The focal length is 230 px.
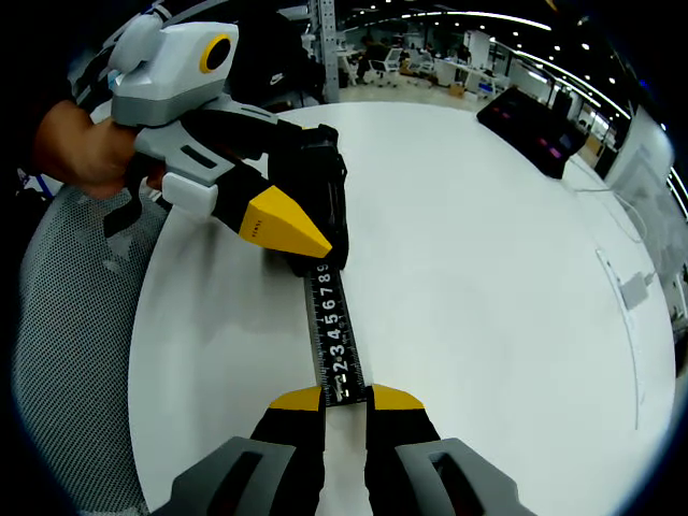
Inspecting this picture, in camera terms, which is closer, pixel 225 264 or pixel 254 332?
pixel 254 332

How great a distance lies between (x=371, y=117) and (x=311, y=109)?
5.93 inches

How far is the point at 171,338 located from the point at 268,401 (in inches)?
4.13

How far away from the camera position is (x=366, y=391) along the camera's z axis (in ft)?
0.34

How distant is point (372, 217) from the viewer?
0.20 metres

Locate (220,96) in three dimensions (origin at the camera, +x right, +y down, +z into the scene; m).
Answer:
(-0.111, -0.157, 0.132)

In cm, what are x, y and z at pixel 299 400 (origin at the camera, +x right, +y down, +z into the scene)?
(-2.0, 5.4, 8.5)

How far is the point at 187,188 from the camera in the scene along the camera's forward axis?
95 mm

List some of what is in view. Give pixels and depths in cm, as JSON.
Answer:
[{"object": "case", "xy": [313, 200], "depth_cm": 14.0}]

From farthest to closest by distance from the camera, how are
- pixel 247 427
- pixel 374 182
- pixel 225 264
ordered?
pixel 374 182 → pixel 225 264 → pixel 247 427

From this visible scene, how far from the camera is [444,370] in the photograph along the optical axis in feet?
0.43

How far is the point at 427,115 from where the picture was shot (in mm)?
350

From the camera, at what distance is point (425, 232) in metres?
0.19

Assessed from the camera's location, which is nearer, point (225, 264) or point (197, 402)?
point (197, 402)

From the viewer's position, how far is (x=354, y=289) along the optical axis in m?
0.17

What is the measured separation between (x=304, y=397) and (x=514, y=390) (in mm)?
145

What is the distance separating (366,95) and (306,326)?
129.66 inches

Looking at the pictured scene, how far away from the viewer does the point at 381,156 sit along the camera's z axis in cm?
25.8
